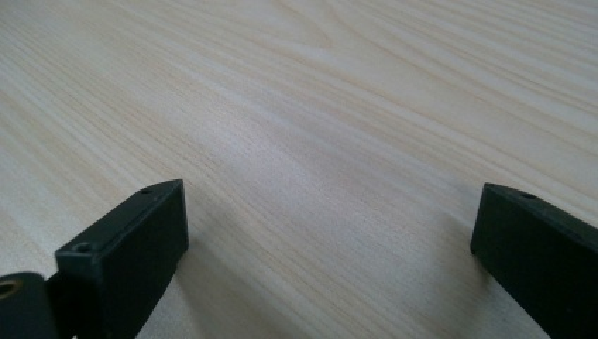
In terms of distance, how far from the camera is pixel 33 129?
11.9 centimetres

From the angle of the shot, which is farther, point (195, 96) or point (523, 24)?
point (523, 24)

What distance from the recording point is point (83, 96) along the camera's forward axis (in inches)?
4.99

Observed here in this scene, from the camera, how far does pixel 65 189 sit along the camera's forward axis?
10.7cm

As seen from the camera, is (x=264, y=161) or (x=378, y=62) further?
(x=378, y=62)

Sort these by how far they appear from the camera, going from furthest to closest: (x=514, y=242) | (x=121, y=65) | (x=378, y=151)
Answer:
(x=121, y=65), (x=378, y=151), (x=514, y=242)

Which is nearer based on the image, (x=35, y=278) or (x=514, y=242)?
(x=35, y=278)

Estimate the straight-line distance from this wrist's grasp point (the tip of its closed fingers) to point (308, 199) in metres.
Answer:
0.01

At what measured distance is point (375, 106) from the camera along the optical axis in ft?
0.41

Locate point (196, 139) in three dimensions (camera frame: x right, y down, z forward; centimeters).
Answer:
(-3.9, -1.2, 11.7)

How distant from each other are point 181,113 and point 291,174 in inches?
2.04

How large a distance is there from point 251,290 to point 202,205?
0.108ft

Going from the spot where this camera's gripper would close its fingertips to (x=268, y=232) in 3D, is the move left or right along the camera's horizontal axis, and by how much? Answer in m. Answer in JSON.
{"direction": "left", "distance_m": 0.019}

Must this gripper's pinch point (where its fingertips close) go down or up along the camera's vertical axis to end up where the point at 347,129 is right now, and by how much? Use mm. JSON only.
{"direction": "up", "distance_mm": 22}

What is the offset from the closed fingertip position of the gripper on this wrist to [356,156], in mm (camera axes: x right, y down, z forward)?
(12, -11, 1)

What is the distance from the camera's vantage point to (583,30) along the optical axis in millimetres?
145

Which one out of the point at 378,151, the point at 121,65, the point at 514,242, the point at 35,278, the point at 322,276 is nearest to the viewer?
the point at 35,278

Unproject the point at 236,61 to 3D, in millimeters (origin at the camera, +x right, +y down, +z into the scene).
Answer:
(-28, -48, 136)

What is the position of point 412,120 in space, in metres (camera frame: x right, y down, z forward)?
(0.045, -0.019, 0.121)

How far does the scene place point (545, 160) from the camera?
112mm

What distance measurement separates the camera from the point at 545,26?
0.15 metres

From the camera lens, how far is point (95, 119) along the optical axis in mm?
121

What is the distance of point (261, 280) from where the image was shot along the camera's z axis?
0.306 feet

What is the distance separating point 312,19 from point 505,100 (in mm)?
94

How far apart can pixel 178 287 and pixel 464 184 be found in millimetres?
101

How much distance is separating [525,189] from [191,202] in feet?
0.38

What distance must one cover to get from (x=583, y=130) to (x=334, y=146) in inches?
3.83
